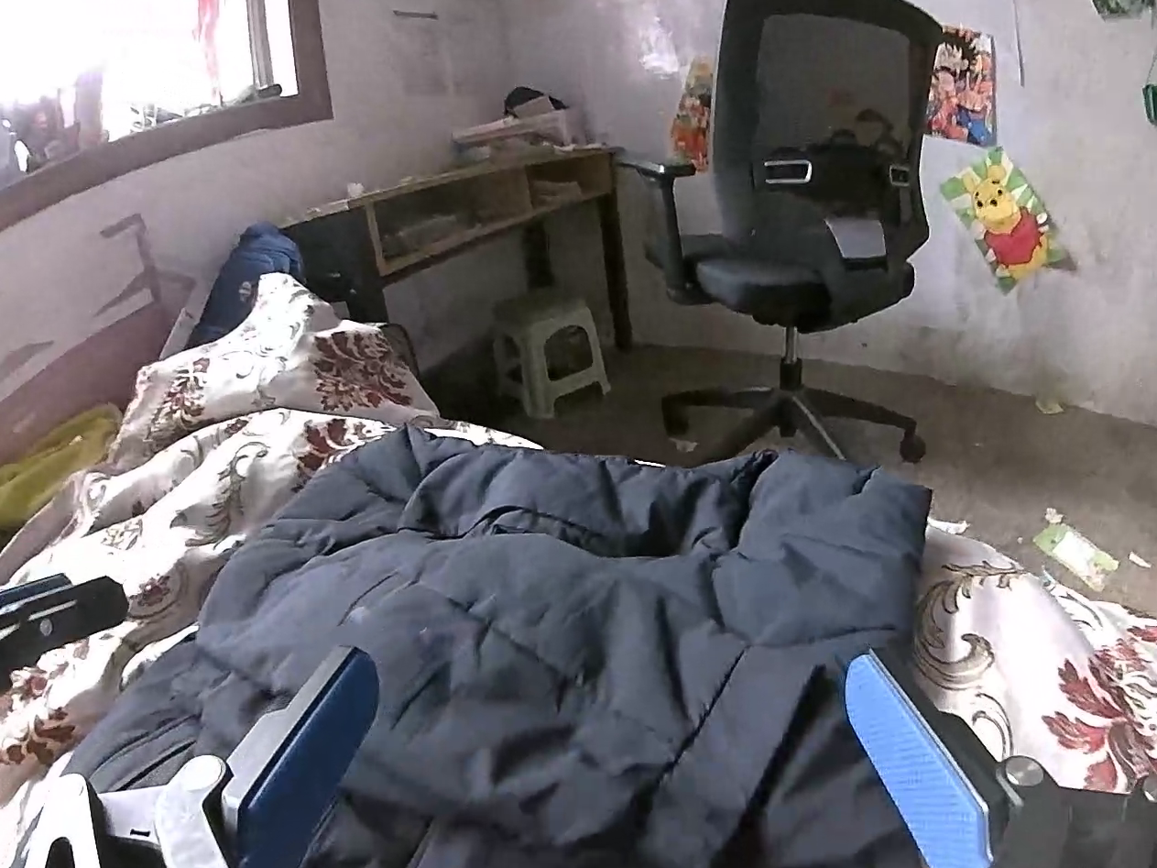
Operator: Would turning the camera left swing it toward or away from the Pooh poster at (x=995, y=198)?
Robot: away from
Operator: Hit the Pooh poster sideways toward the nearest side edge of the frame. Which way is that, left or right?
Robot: right
